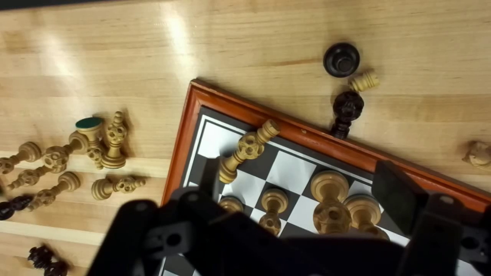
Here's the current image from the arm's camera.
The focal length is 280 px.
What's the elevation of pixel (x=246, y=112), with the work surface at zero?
1.7 centimetres
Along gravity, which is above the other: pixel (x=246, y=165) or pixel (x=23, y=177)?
pixel (x=23, y=177)
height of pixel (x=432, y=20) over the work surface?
0.0 centimetres
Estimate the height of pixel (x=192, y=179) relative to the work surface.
2.0 centimetres
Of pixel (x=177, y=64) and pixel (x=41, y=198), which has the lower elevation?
pixel (x=177, y=64)
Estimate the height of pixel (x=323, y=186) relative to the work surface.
3.4 centimetres
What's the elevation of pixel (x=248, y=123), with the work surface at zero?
1.8 centimetres
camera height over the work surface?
27.7 centimetres
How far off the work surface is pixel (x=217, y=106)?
1.8 centimetres
